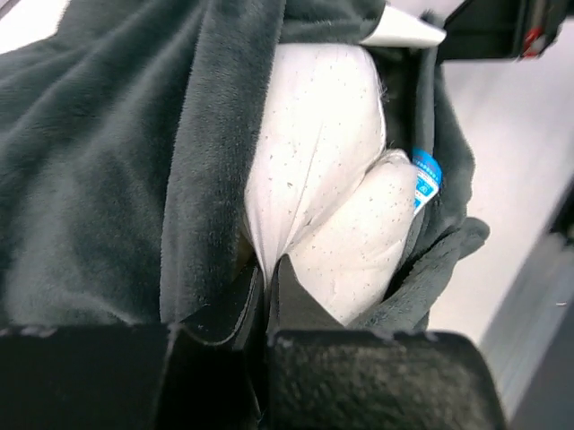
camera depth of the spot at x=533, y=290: 474 mm
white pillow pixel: x=324, y=152
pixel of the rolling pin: no rolling pin visible
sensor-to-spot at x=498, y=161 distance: 483 mm
